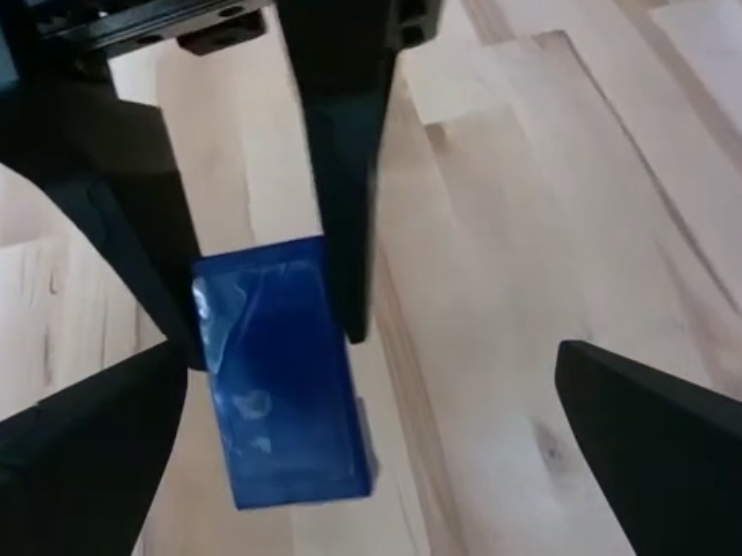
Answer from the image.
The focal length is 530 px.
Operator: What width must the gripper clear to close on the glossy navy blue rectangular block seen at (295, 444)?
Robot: 3.2 centimeters
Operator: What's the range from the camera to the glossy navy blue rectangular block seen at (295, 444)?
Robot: 12.0 centimeters
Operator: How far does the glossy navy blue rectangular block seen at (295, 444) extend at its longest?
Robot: 5.9 centimeters
